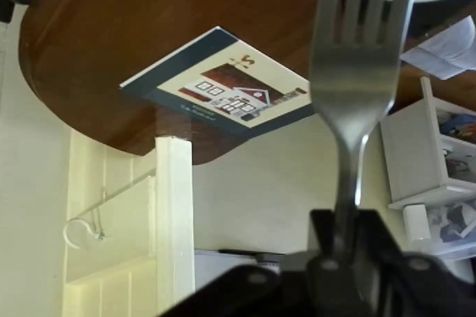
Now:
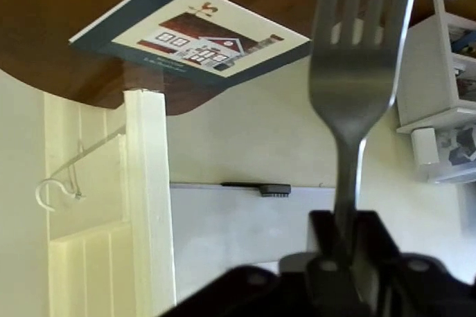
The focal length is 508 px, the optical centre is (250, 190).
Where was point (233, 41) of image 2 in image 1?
[262, 93]
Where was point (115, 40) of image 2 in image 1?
[160, 87]
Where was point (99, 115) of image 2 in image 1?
[126, 163]
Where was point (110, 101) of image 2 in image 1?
[141, 147]
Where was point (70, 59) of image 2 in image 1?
[115, 103]
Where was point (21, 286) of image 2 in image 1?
out of view
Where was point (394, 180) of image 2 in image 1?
hidden
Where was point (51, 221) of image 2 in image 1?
[68, 264]
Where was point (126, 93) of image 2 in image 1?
[157, 139]
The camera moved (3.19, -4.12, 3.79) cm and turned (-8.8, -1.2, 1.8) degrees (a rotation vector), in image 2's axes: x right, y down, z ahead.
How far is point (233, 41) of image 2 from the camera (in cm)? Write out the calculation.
In image 1: (262, 93)
Lens distortion: small
Without the rotation = (262, 93) rotated by (8.8, 1.2, -1.8) degrees = (269, 8)
Shift in x = 269 − 233 = 36 px
Pixels from centre = 269 − 250 = 19 px
Depth = (focal length × move right − pixels from centre × move ahead) ÷ shift = (508 × 3.19 − 19 × 3.79) ÷ 36 = (1620.52 − 72.01) ÷ 36 = 1548.51 ÷ 36 = 43.0 cm
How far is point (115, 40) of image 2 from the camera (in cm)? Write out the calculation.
In image 1: (160, 87)
Lens distortion: small
Without the rotation = (160, 87) rotated by (8.8, 1.2, -1.8) degrees = (163, 6)
Shift in x = 163 − 115 = 48 px
Pixels from centre = 163 − 250 = -87 px
Depth = (focal length × move right − pixels from centre × move ahead) ÷ shift = (508 × 3.19 − (-87) × 3.79) ÷ 48 = (1620.52 − (-329.73)) ÷ 48 = 1950.25 ÷ 48 = 40.6 cm
